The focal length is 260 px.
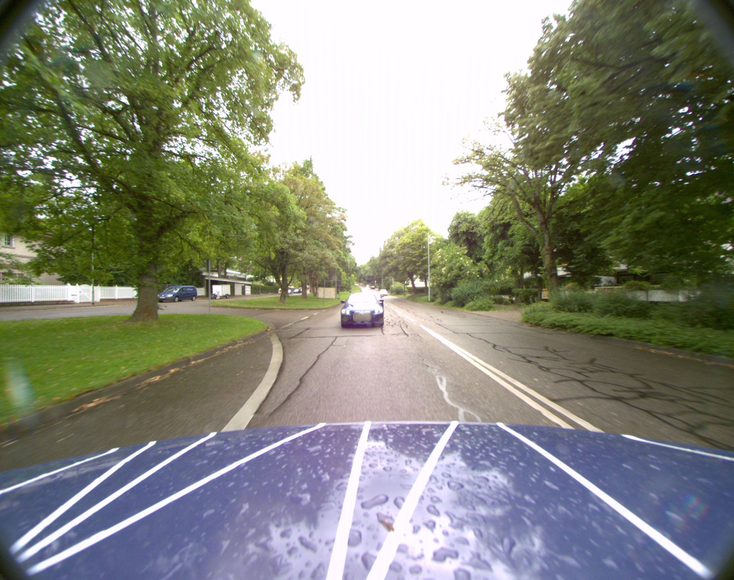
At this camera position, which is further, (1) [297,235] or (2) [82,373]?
(1) [297,235]

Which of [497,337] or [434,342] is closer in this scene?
[434,342]

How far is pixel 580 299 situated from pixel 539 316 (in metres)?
1.65

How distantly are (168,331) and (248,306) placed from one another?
40.2ft

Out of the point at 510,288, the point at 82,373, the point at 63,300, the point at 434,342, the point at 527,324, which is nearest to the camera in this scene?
the point at 82,373

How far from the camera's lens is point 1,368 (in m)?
4.94

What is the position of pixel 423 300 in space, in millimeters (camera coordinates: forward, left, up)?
(32583, -6939, -904)

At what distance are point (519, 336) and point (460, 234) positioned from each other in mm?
23862

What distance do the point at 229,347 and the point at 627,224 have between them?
468 inches

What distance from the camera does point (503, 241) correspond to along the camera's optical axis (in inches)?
934

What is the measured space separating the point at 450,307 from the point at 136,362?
66.8 ft

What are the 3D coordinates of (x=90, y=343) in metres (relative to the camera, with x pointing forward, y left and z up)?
(6.81, 7.35, -1.33)

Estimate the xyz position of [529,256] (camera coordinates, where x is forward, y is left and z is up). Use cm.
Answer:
(1903, -1190, 267)

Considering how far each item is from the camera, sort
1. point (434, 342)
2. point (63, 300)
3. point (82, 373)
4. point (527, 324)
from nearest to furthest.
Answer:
point (82, 373) < point (434, 342) < point (527, 324) < point (63, 300)

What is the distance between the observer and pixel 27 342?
21.4ft

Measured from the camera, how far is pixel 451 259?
76.1 feet

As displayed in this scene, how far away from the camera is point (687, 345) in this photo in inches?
236

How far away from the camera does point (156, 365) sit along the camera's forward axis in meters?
5.56

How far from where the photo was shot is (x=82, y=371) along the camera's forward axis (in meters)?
5.10

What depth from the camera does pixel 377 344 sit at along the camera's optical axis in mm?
8004

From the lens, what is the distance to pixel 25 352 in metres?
5.87

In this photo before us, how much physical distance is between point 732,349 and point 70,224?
2143 centimetres

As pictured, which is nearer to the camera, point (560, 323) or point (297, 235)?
point (560, 323)
